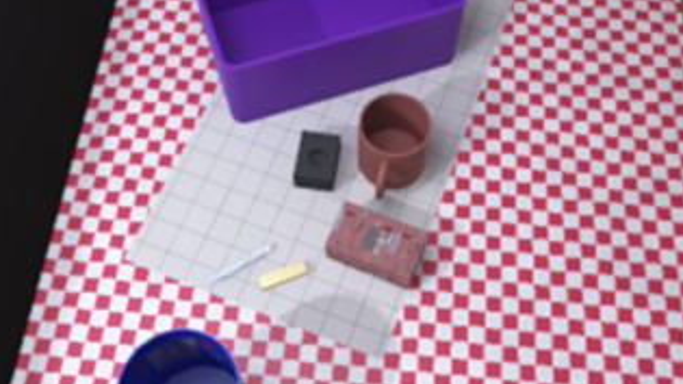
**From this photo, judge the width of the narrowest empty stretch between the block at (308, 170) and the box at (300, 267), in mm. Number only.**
101

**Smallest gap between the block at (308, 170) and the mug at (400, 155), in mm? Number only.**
24

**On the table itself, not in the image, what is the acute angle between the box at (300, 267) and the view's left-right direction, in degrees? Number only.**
22

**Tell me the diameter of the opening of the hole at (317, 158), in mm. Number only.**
26

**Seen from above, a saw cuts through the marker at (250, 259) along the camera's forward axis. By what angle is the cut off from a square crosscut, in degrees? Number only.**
32

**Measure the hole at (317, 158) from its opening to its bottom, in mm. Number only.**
9

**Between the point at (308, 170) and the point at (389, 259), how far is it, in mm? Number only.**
158

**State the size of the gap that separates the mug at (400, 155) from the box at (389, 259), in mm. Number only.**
17

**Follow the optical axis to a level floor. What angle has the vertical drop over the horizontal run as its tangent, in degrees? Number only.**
65

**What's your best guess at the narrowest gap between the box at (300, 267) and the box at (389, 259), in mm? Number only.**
28

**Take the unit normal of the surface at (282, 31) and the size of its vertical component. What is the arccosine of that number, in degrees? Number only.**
0

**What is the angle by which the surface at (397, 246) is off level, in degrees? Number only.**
0

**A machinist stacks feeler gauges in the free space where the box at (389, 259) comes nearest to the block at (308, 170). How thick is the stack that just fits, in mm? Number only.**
35

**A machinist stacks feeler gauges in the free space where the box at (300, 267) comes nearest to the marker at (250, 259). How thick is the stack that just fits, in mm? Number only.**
22

